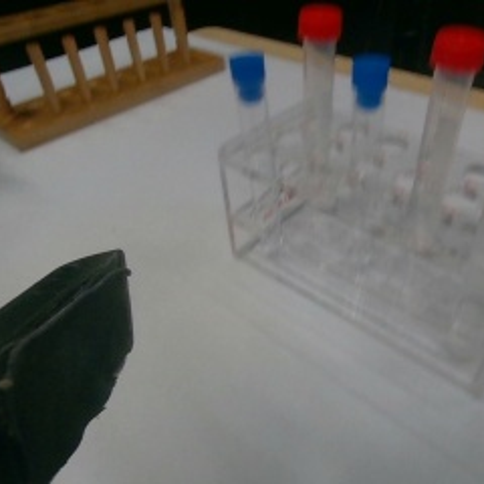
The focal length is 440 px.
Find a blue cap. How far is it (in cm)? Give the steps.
Location: (372, 65)
Edges: (372, 55), (372, 107)
Apparent span = 107 - 55 = 52 px
Actual span ≈ 2.2 cm
Distance = focal length × actual span / apparent span = 440 × 2.2 / 52 = 18.6 cm
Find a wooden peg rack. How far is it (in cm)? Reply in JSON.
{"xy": [39, 119], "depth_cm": 38.4}
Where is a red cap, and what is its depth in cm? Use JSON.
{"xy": [460, 49], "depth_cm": 17.2}
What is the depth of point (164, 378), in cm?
20.4
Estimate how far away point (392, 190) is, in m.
0.198
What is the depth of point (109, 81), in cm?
41.9
